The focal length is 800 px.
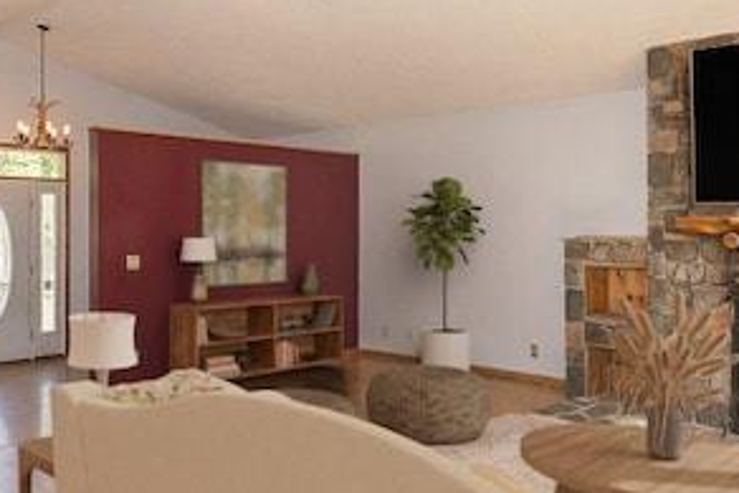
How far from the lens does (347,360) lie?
301 inches

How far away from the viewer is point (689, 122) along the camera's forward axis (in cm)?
564

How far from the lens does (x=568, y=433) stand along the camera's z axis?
338 centimetres

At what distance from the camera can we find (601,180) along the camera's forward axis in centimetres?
677

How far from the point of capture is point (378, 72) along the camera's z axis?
718cm

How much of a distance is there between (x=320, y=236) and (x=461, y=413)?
128 inches

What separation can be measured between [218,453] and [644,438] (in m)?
2.06

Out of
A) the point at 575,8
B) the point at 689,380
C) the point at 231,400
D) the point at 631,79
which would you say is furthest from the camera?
the point at 631,79

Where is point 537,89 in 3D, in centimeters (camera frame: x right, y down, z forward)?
(145, -135, 694)

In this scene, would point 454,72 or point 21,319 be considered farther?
point 21,319

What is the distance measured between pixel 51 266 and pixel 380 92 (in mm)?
4011

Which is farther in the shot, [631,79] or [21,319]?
[21,319]

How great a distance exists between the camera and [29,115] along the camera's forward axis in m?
8.33

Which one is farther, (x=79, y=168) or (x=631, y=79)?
(x=79, y=168)

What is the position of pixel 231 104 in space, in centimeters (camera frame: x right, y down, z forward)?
(-151, -154, 880)

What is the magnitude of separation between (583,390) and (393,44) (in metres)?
3.27

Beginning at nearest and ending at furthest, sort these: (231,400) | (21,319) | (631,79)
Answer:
(231,400), (631,79), (21,319)

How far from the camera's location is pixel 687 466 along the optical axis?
294 centimetres

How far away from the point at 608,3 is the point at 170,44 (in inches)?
158

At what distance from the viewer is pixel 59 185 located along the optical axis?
8.63 m

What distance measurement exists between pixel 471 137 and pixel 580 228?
1.50m

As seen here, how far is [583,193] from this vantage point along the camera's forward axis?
22.6ft

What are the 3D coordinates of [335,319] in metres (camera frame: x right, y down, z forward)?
(-0.32, 0.69, 7.48)
